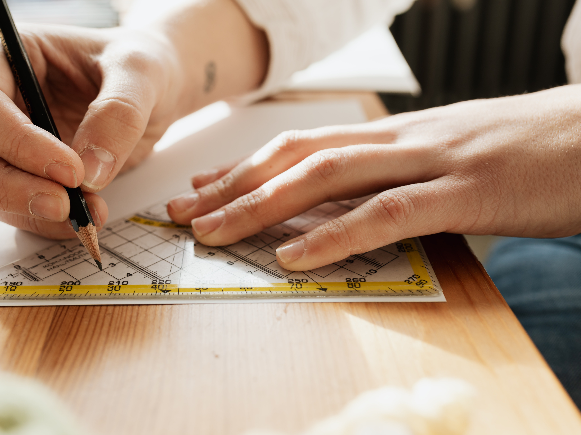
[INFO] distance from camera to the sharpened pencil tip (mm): 204
